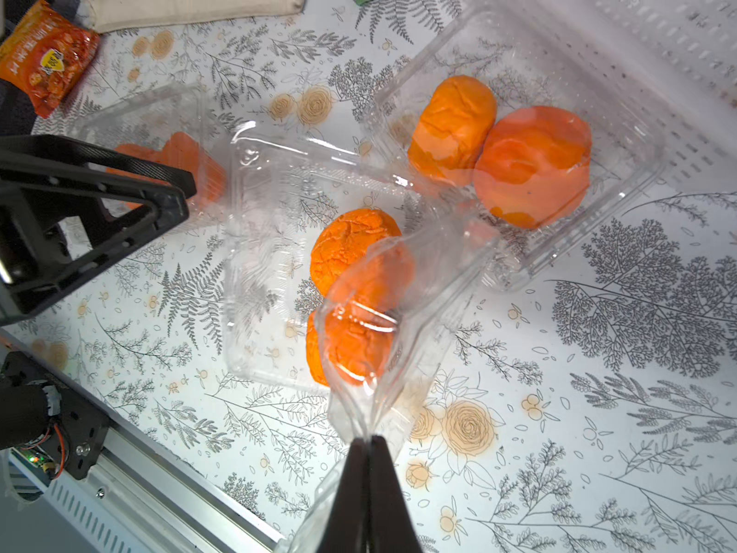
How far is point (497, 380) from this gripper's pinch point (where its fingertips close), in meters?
0.189

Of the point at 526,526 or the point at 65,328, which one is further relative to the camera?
the point at 65,328

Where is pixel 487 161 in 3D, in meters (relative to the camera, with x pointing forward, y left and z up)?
(0.217, -0.082, 0.075)

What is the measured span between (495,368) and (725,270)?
167 millimetres

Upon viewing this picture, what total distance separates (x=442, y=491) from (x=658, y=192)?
0.272 metres

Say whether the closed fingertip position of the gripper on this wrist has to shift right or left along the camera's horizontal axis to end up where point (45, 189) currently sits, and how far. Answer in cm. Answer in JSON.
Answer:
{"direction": "left", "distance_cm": 14.0}

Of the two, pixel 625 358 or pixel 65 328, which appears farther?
pixel 65 328

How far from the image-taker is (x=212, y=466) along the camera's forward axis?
307 millimetres

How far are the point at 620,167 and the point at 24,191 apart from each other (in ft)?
1.200

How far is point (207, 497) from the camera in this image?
0.996 ft

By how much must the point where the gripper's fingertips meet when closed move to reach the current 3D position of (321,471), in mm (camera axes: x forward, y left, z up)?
(182, 41, -113)

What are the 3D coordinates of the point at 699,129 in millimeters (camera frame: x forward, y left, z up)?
(160, -168, 70)

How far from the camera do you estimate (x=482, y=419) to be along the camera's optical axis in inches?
9.79

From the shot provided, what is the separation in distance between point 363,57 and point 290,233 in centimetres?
18.7

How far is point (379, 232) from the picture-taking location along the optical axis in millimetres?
207

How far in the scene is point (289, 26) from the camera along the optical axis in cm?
35.4

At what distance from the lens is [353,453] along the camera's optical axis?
0.282ft

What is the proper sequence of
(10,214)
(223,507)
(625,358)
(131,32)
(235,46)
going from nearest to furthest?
1. (10,214)
2. (625,358)
3. (223,507)
4. (235,46)
5. (131,32)

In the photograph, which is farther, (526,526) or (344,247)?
(526,526)

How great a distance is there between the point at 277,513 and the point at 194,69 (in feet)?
1.569

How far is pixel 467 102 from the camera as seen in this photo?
22.4 cm

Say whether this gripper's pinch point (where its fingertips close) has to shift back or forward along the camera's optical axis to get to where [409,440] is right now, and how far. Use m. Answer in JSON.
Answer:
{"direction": "forward", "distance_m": 0.166}

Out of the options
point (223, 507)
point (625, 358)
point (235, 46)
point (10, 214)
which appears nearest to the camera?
point (10, 214)

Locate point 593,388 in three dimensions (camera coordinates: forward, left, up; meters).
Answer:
(0.232, -0.167, -0.077)

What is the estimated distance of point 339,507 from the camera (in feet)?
0.222

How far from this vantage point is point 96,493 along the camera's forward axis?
0.339 metres

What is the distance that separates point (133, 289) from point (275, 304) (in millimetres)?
196
